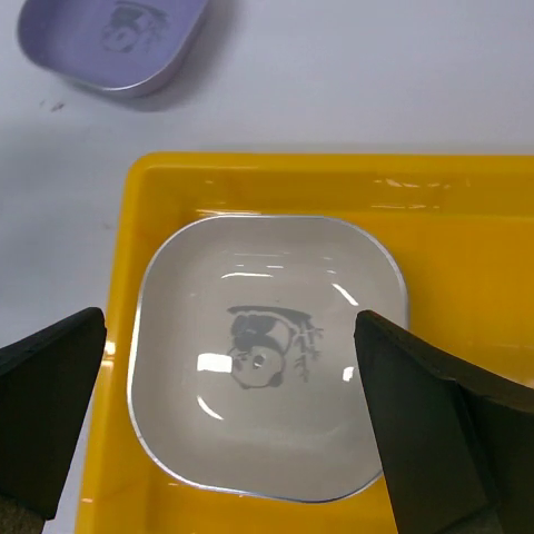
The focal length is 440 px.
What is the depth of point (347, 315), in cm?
25.0
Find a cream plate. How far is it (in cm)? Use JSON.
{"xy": [248, 401], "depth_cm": 25.2}
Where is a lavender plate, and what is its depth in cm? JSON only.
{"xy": [119, 47], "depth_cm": 35.7}
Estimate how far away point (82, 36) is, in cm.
36.5
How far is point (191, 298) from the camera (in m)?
0.264
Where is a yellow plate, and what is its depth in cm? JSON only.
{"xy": [485, 234], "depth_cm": 27.8}
